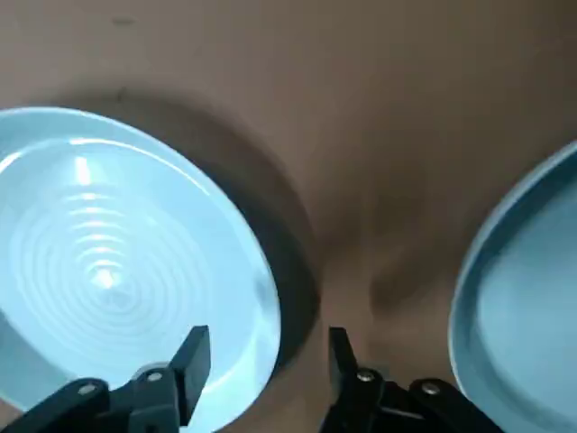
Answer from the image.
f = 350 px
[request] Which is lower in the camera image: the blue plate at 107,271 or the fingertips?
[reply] In the camera image, the fingertips appear lower than the blue plate at 107,271.
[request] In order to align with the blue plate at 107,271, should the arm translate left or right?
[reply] Left, judging by the image.
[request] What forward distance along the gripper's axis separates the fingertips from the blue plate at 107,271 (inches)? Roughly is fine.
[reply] 1 inch more.
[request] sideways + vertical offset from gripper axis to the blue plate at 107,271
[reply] Shift 8.7 cm left and 2.3 cm up.
